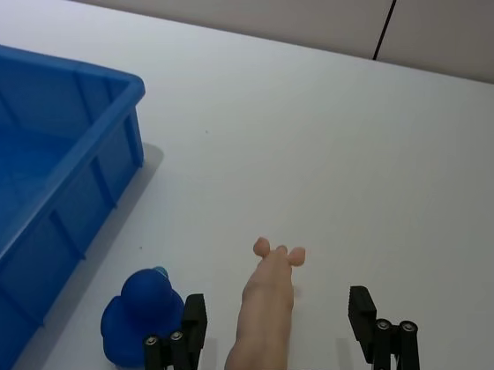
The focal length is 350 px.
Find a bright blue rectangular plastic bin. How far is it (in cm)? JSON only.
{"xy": [70, 207], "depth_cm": 20.5}
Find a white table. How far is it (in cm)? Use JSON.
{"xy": [445, 176], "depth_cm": 33.8}
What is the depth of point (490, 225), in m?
0.30
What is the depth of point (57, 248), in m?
0.20
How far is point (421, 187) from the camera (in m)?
0.33
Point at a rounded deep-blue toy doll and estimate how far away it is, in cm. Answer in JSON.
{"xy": [143, 324], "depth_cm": 18.3}
